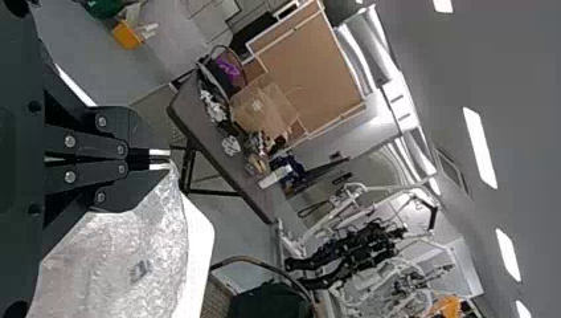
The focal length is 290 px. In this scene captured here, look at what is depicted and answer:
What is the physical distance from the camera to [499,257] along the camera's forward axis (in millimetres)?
5239

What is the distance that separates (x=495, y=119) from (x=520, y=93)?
0.618 m

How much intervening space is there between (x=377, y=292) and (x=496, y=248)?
2.434 m

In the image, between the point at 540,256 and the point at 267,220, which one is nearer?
the point at 267,220

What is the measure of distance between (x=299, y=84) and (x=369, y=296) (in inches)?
136.17

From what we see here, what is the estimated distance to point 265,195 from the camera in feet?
5.225

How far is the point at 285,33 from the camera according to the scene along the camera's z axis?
122.80 inches

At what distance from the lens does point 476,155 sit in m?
3.806

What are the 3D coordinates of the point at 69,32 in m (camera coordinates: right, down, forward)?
(-1.565, -0.909, 2.068)

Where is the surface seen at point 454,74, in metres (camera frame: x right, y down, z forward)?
(1.971, -0.964, 3.320)

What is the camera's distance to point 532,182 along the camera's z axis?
9.808 feet

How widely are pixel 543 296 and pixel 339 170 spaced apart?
3.588 m

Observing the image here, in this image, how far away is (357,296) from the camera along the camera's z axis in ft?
15.310

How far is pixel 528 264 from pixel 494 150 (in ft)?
7.050

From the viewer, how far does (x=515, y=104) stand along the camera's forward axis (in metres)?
2.588

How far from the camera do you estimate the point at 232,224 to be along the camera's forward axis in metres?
2.752

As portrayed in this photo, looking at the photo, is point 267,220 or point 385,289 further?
point 385,289

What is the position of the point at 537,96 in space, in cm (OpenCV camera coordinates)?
(203.3, -49.6, 229.3)

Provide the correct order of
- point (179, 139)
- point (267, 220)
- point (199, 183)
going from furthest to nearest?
1. point (199, 183)
2. point (179, 139)
3. point (267, 220)

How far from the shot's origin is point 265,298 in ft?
4.139

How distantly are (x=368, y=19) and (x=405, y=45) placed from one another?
0.857 m

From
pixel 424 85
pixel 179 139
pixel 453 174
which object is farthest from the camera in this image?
pixel 453 174

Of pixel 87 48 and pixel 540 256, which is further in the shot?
pixel 540 256
